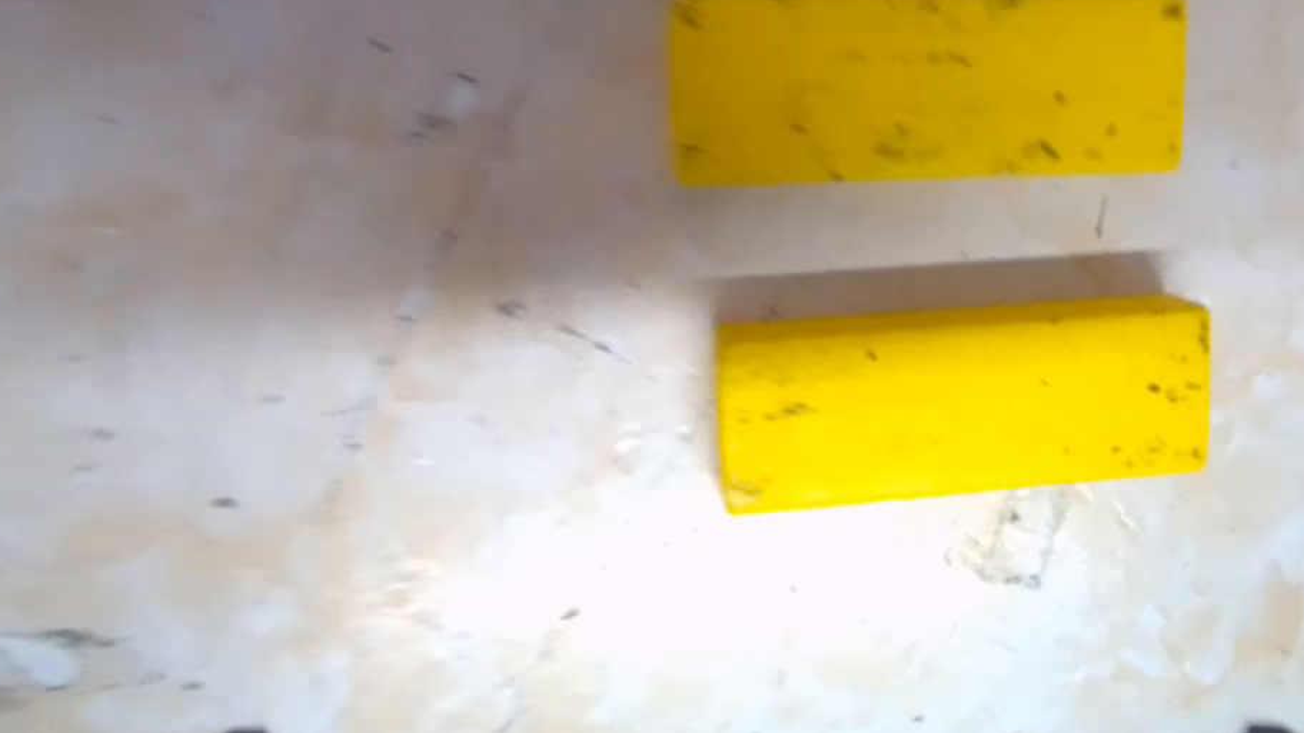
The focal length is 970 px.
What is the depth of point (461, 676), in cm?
18.0
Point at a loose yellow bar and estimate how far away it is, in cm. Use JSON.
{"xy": [964, 402], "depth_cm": 17.0}
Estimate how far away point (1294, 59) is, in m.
0.187
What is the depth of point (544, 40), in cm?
16.8
